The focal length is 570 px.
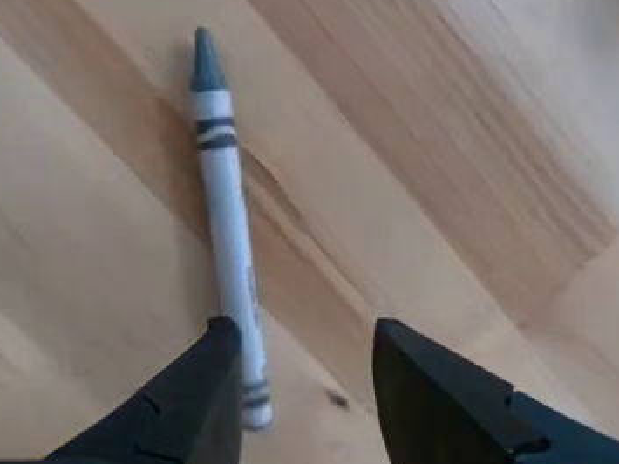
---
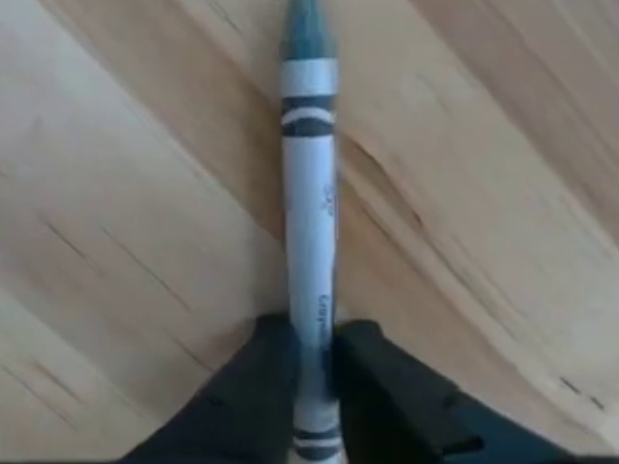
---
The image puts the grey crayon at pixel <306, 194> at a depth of 8.4 cm.
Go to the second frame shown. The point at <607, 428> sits 10.8 cm from the camera.
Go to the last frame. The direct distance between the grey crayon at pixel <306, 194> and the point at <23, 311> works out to 5.5 cm.
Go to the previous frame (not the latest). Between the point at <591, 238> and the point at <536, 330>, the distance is 2.8 cm.
